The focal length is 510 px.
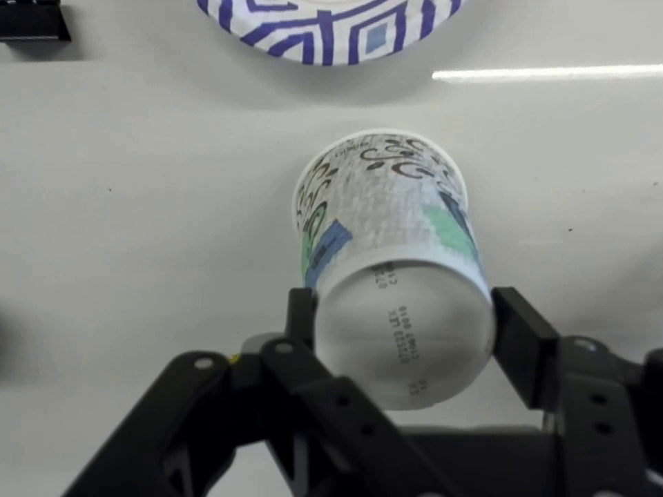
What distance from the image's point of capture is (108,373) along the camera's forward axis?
0.31 metres

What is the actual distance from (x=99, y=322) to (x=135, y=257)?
0.165 ft

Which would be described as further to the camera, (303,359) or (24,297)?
(24,297)

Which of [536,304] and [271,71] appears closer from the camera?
[271,71]

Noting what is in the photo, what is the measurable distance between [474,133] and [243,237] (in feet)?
0.45

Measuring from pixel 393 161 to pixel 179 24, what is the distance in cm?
12.4

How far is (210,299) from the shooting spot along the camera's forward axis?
11.70 inches

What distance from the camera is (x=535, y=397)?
0.14 m

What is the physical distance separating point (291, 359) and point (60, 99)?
20.7cm

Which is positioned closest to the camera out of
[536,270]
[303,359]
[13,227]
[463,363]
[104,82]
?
[303,359]

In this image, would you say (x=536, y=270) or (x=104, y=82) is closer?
(x=104, y=82)

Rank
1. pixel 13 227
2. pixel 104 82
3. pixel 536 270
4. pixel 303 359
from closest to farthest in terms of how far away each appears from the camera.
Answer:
pixel 303 359, pixel 104 82, pixel 13 227, pixel 536 270

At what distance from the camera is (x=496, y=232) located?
0.966 feet

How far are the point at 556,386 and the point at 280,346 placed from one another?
6.2 cm

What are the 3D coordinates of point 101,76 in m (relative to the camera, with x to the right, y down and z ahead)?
(-0.113, -0.085, 0.246)

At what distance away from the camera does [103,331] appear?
30.1 cm

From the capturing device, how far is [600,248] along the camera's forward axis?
303mm

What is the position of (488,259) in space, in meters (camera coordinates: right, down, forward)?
(0.092, 0.007, 0.301)

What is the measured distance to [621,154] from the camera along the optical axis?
281 millimetres

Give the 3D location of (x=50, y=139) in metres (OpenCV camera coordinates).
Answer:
(-0.145, -0.056, 0.255)

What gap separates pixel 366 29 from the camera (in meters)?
0.22

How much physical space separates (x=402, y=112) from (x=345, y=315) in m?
0.14

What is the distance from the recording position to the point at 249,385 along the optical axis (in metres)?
0.12
